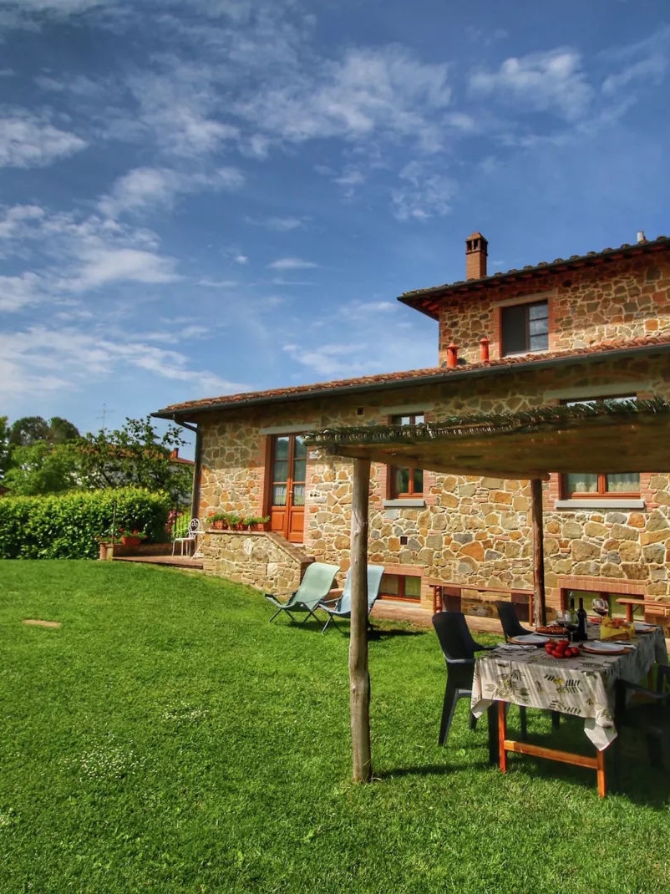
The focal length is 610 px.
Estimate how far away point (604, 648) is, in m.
4.28
